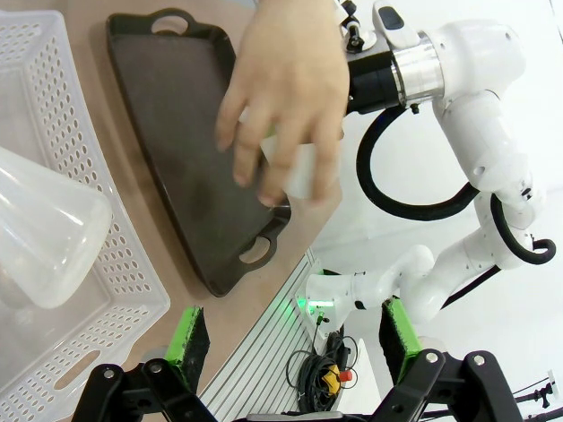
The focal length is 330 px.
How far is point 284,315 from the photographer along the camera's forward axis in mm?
859

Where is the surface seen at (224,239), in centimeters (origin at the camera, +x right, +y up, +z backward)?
(-8.4, -4.2, -47.4)

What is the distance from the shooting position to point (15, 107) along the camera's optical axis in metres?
0.219

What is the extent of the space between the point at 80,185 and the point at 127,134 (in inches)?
5.86

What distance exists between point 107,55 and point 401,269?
90.6cm

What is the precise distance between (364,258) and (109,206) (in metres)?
1.759

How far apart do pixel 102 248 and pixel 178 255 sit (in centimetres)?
12.6

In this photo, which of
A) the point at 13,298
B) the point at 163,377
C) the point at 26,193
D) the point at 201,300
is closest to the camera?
the point at 163,377

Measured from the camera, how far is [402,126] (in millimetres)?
1538

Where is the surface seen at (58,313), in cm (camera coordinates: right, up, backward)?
(-20.0, -9.1, -23.3)

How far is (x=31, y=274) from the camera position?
6.66 inches

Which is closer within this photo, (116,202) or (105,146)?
(116,202)

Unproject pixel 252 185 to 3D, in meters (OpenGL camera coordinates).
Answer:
(-0.052, 0.046, -0.576)

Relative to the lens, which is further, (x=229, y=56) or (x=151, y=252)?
(x=229, y=56)

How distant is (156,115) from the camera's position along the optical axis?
38.9 cm

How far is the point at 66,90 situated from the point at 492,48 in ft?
1.410

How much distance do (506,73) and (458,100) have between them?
0.074 m

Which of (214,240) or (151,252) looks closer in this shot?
(151,252)

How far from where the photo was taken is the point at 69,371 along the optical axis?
0.198 m

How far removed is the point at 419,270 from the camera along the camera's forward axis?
882 mm

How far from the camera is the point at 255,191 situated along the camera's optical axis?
1.900 feet

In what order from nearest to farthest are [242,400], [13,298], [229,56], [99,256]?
[13,298] < [99,256] < [229,56] < [242,400]

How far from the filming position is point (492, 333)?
4.794 feet
